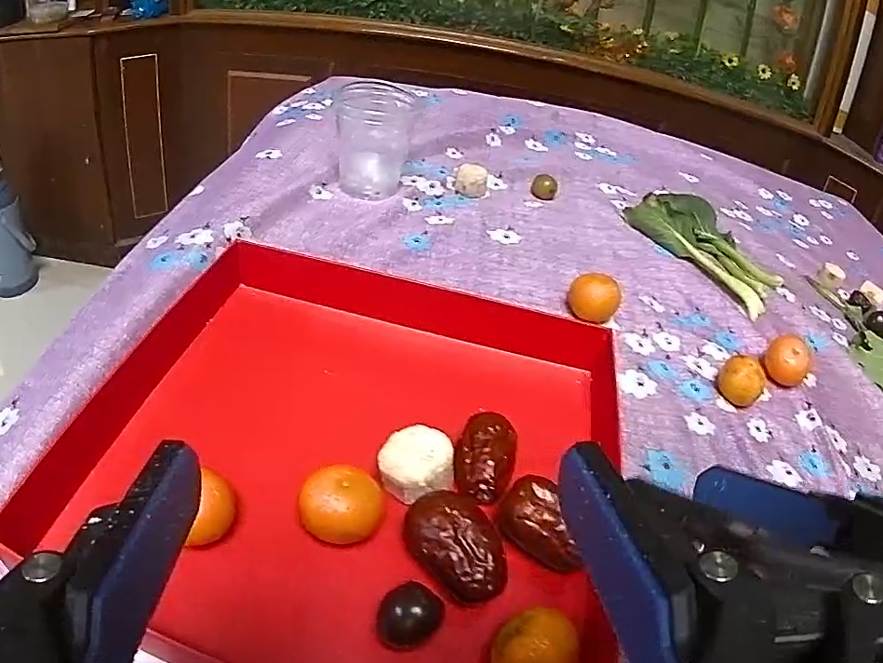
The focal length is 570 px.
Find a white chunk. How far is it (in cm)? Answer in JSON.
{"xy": [416, 462], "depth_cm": 23.3}
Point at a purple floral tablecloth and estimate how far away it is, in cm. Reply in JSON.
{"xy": [670, 425], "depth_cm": 29.4}
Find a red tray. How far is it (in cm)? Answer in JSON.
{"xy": [290, 336], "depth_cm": 32.5}
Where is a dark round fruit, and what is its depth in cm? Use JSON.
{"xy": [411, 615], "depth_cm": 17.6}
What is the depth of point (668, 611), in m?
0.064
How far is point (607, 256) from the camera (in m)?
0.441
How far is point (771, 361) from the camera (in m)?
0.327
